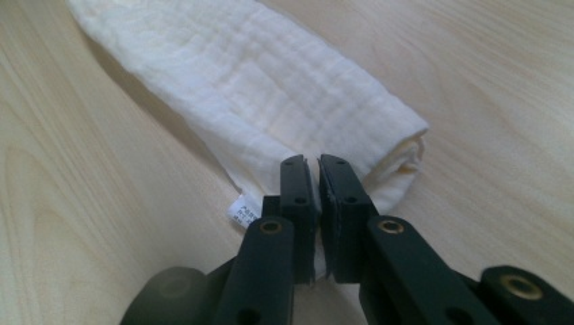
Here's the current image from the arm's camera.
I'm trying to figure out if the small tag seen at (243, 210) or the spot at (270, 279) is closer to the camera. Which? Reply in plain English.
the spot at (270, 279)
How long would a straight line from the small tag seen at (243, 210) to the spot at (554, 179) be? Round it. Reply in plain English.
Best guess: 5 inches.
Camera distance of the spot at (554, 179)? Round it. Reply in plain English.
The camera is 5 inches from the spot at (554, 179).
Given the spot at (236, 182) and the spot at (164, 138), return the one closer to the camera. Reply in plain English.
The spot at (236, 182) is the nearer one.
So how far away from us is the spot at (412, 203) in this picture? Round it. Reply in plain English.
Somewhere near 4 inches.
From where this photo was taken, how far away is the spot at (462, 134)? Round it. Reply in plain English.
The spot at (462, 134) sits about 5 inches away.
